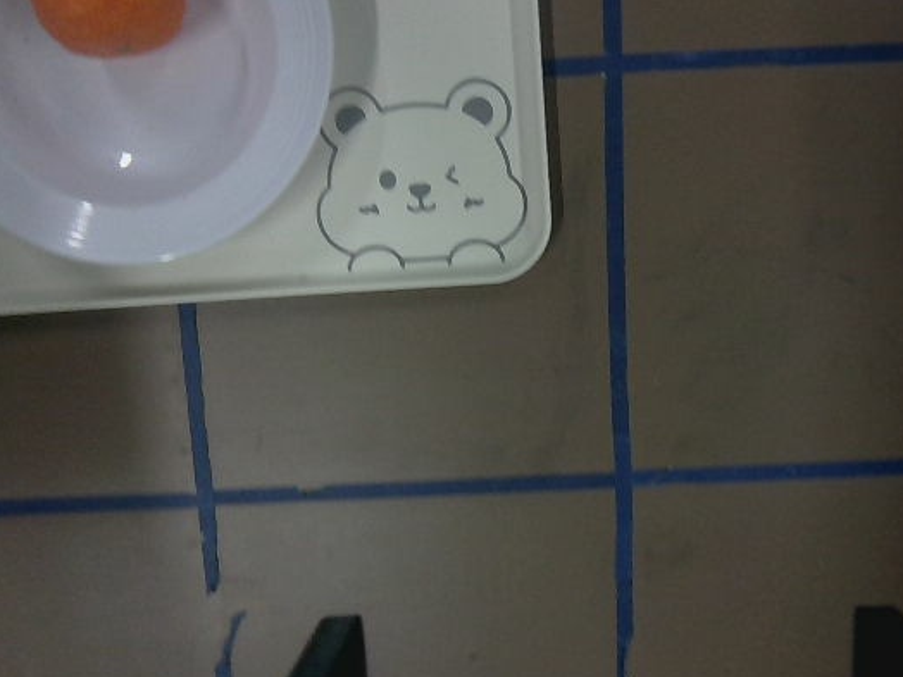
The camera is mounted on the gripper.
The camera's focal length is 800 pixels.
Compute the up-down displacement of the plate at (140, 159) from the gripper's pointing axis in the gripper's own frame. I need it in mm.

Up by 132 mm

Compute the lateral displacement of the plate at (140, 159) from the center of the fingertips. I need it in mm.

Left by 235 mm

Tell me whether the jaws would still fall short of the plate at (140, 159) once pushed 100 mm along their axis.

Yes

